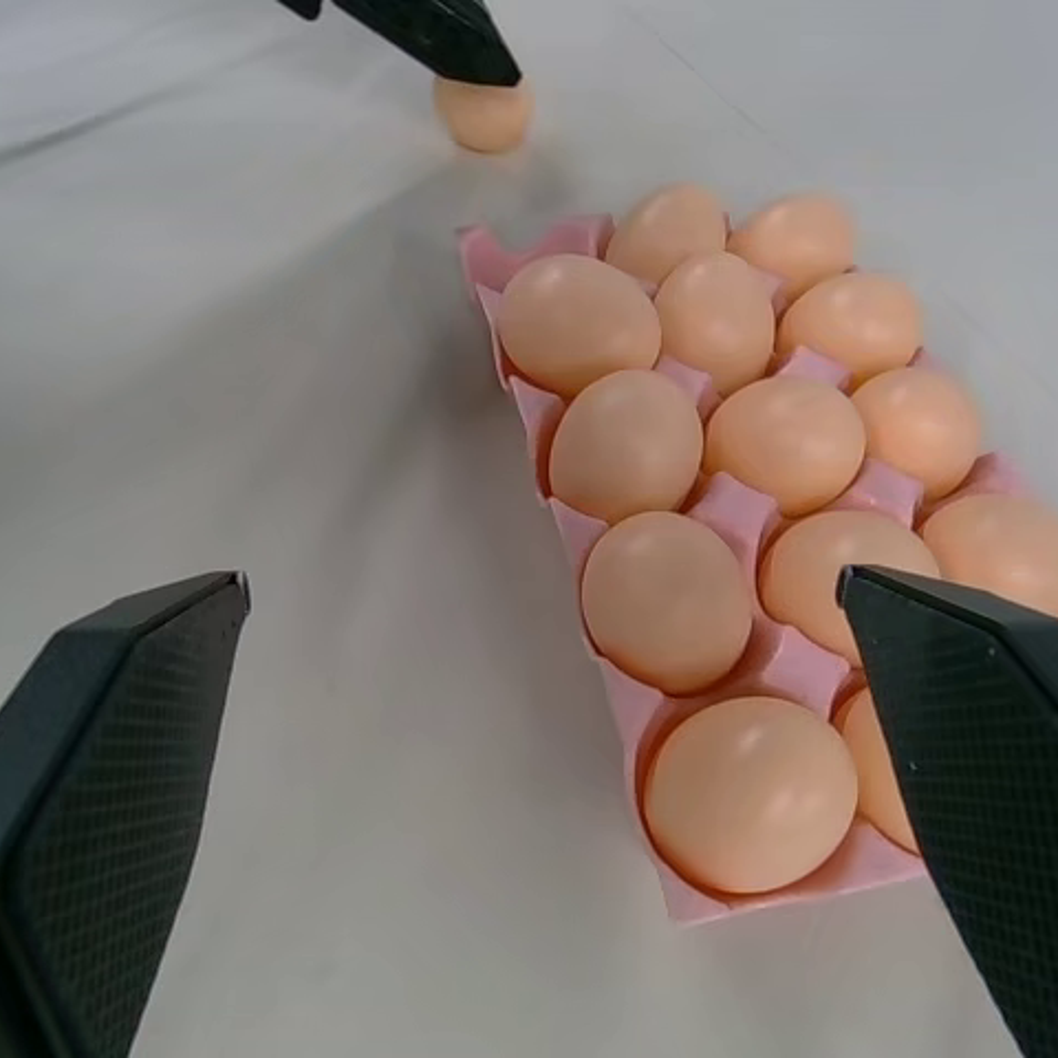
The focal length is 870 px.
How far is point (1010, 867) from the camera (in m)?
0.070
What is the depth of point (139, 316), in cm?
30.2
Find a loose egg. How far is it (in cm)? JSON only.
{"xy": [481, 113], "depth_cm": 35.9}
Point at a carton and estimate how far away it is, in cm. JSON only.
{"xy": [673, 882], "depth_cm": 17.5}
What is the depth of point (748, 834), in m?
0.176
